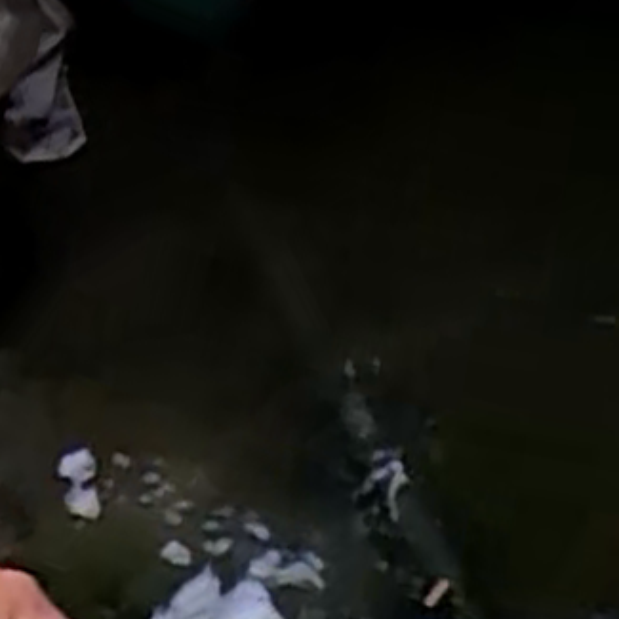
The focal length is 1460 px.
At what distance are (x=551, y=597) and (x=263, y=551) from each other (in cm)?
33.6

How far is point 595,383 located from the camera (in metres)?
1.559

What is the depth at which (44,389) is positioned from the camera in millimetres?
1685

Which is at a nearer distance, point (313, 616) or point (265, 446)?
point (313, 616)

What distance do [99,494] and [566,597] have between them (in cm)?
52.2

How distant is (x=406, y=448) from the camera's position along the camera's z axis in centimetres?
166.6

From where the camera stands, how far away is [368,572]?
147.7cm

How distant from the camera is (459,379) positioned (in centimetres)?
160.5

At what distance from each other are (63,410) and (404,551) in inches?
17.24

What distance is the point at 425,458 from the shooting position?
1.659 meters

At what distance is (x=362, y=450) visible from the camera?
5.228 ft

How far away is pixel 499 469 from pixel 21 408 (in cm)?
55.0

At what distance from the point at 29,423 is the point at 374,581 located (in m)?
0.455

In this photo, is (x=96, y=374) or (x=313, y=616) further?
(x=96, y=374)

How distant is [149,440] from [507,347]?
409 millimetres

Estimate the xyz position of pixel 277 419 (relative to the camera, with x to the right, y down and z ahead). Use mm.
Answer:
(-37, 124, 1640)

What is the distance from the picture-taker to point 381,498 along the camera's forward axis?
154.0cm

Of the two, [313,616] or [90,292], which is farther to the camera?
[90,292]

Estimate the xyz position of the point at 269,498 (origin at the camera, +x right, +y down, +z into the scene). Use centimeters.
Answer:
(-4.3, 20.1, 156.8)

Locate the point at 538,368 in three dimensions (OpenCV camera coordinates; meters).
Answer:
(0.240, 0.062, 1.548)

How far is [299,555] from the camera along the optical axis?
151.0 cm
